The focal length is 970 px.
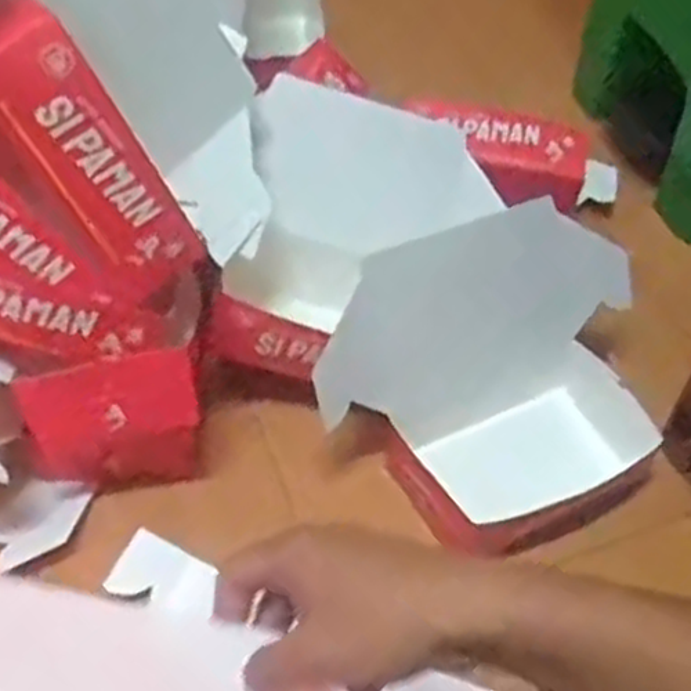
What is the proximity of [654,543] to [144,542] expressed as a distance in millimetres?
420

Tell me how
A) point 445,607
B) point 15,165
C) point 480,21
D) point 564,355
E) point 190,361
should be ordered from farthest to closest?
1. point 480,21
2. point 564,355
3. point 190,361
4. point 15,165
5. point 445,607

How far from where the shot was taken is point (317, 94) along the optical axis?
0.789 m

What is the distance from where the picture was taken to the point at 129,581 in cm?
66.8

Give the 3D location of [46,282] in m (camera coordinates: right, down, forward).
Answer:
(-0.185, -0.039, 0.615)

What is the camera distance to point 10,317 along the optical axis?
62.5 centimetres

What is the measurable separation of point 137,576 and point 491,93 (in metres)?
1.176

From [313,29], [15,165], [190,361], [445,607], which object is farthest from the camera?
[313,29]

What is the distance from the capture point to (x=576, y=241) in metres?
0.753

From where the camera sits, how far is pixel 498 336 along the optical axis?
2.446 feet

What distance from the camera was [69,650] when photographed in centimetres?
49.2

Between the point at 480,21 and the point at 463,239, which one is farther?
the point at 480,21

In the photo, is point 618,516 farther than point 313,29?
No

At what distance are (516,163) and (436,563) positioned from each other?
19.19 inches

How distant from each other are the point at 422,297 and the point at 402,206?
12.7 centimetres

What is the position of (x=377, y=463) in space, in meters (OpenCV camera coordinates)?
(0.026, 0.093, 0.764)

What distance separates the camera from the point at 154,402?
67.1cm

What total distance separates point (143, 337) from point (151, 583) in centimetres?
17.1

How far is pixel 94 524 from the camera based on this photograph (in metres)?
0.703

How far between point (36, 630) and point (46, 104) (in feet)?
0.931

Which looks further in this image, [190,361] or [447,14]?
[447,14]

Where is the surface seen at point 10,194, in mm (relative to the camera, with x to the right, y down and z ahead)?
(-197, -89, 587)

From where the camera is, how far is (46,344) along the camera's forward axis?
0.639 meters
